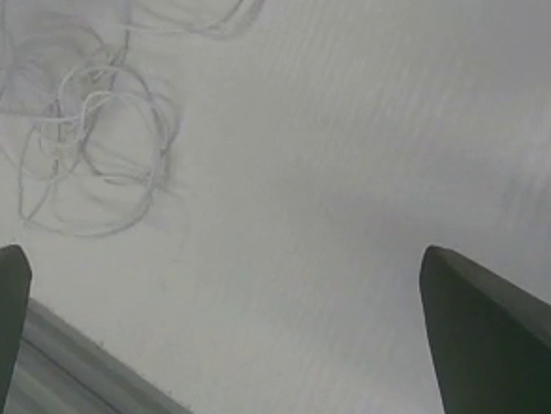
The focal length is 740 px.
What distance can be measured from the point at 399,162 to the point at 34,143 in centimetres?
19.7

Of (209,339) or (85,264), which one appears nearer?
(209,339)

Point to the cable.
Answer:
[94, 85]

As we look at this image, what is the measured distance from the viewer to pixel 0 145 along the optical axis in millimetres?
385

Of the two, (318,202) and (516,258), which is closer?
(516,258)

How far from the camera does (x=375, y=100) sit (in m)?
0.278

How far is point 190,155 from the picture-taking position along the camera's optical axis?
0.322 m

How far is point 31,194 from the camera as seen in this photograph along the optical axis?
1.229ft

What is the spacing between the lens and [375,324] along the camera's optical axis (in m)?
0.282

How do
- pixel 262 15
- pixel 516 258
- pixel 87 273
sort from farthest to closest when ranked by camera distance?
pixel 87 273
pixel 262 15
pixel 516 258

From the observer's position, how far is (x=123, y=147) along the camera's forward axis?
342 mm

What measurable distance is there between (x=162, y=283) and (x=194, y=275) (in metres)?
0.019

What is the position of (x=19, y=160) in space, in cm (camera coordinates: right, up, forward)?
(-13.5, 2.4, 37.8)

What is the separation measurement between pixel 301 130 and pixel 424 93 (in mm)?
51

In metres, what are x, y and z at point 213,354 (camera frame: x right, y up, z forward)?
(-0.027, -0.064, 0.320)

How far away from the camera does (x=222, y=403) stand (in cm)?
31.9

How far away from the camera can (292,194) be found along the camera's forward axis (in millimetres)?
297
